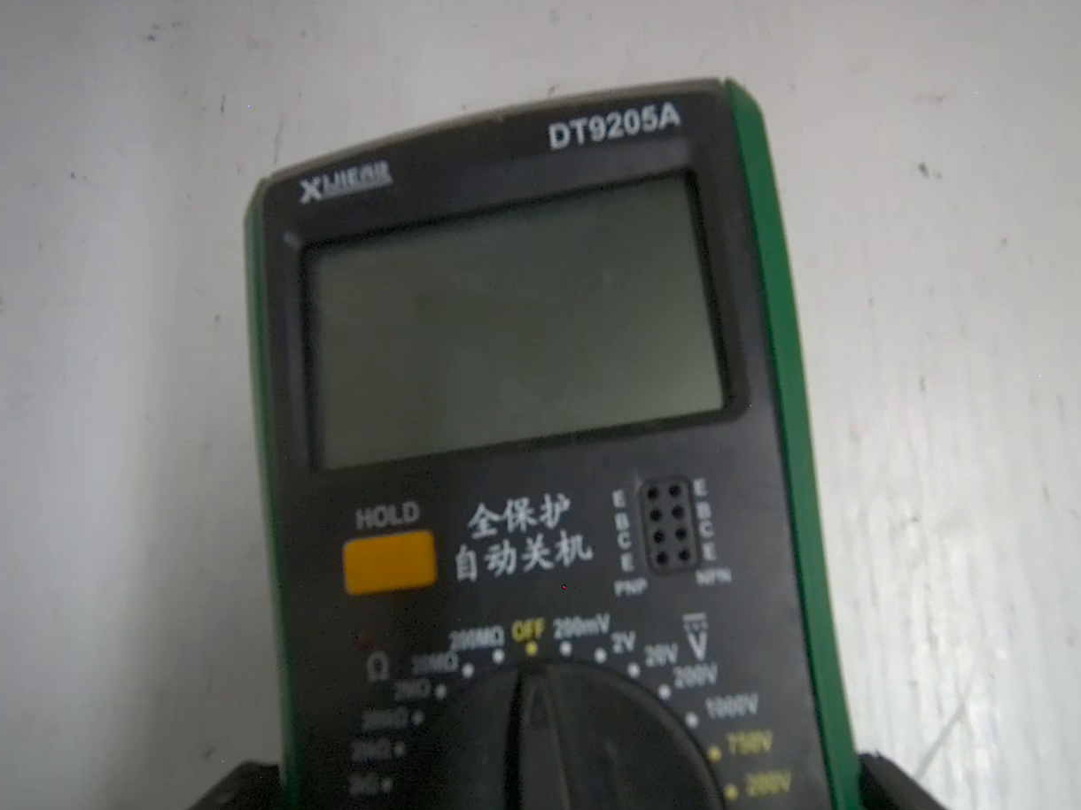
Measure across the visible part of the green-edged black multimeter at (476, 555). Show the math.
True span ≈ 7.7 cm
Endpoints: (273, 569), (818, 534)
Span in pixels = √((818 - 273)² + (569 - 534)²) = 546 px
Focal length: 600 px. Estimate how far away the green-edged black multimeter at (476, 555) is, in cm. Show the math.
Distance = focal length × true span / span in pixels = 600 × 7.7 / 546 = 8.5 cm
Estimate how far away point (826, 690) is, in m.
0.077
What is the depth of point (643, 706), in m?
0.077
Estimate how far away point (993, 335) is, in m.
0.102
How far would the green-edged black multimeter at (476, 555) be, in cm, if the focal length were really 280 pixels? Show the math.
Distance = focal length × true span / span in pixels = 280 × 7.7 / 546 = 3.9 cm
